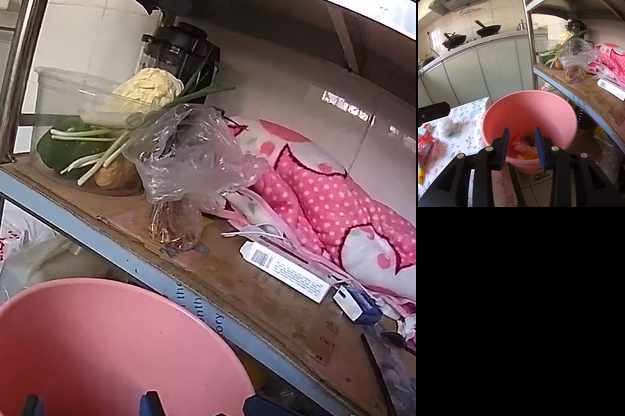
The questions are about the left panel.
Depth of the surface at x=228, y=77 from the viewer? Roughly is fine. -> 80 centimetres
Find the depth of the pink bin at x=97, y=345. Roughly is fine. -> 36 centimetres
please estimate depth for the pink cloth at x=338, y=212
Roughly is fine. -> 64 centimetres
Is it the case that the surface at x=230, y=311 is closer to the camera than the surface at x=21, y=120? -> yep
Tell me whether the surface at x=47, y=23 is closer to the camera than the plastic bag at x=186, y=162. -> nope
Camera-to-metal shelf rack at x=3, y=181 range? Roughly is fine. -> 54 centimetres
